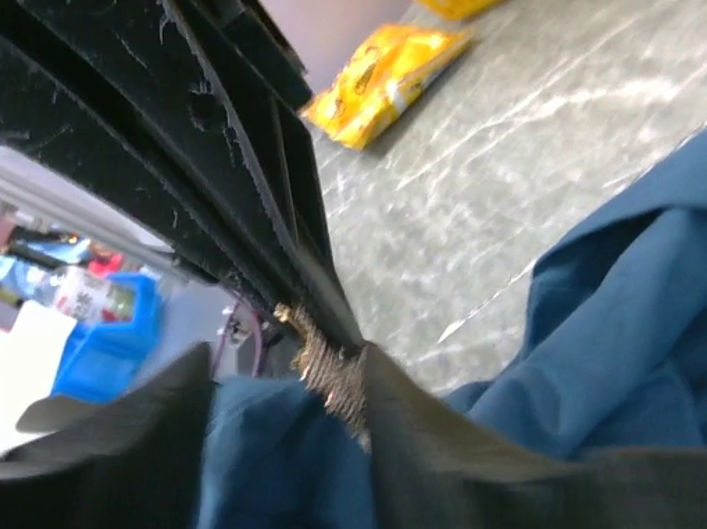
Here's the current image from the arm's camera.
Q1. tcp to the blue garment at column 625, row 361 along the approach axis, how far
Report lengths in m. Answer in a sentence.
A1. The forward distance from the fingertips along the gripper's pointing direction to the blue garment at column 625, row 361 is 0.03 m.

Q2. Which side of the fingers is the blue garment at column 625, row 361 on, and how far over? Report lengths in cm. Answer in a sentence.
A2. The horizontal offset in the image from the tool tip to the blue garment at column 625, row 361 is 13 cm to the right.

